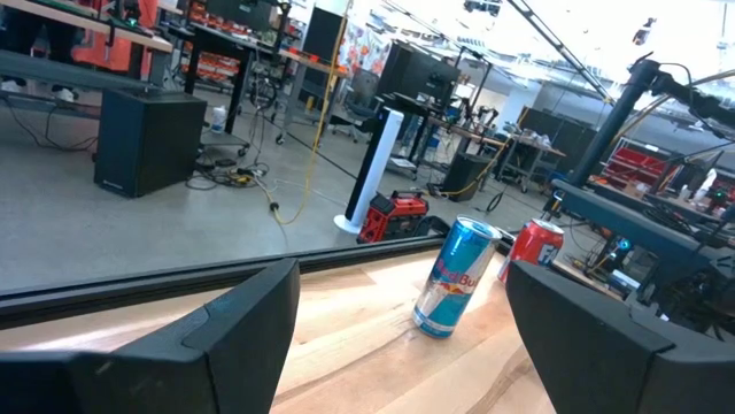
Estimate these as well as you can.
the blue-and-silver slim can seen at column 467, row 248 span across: 5 cm
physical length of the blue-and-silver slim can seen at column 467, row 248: 14 cm
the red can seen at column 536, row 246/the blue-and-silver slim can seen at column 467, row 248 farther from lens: the red can
